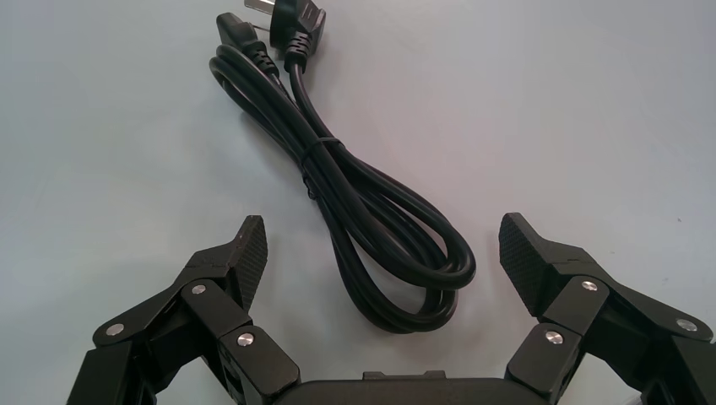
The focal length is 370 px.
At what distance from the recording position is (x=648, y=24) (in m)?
0.237

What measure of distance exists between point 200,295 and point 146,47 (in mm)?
217

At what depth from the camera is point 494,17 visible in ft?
0.802

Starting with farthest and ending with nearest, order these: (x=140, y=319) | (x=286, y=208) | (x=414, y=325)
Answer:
(x=286, y=208) > (x=414, y=325) > (x=140, y=319)

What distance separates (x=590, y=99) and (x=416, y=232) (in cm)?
14.1

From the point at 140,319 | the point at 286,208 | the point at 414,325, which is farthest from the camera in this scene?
the point at 286,208

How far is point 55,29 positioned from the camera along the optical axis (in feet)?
0.848

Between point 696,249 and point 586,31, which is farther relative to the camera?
point 586,31

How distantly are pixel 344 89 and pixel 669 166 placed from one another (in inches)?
7.66

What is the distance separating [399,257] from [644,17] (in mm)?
237

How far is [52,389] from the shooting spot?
181 mm

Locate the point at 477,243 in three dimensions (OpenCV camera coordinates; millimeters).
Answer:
(64, 20, 198)

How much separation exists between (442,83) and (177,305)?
0.193 m

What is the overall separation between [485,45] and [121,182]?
0.790ft

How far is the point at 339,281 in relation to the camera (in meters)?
0.194

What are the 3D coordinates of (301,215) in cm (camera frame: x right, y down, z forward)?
(-3.2, 0.5, 20.5)

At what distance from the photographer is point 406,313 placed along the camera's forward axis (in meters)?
0.168

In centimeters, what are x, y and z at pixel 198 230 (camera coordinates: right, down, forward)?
(-8.8, 1.3, 20.3)

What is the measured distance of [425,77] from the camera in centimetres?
23.3

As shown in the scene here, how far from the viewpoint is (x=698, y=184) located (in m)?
0.201

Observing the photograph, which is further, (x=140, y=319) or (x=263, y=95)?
(x=263, y=95)

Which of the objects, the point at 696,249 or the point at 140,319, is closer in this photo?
the point at 140,319

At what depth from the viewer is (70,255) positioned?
0.665ft
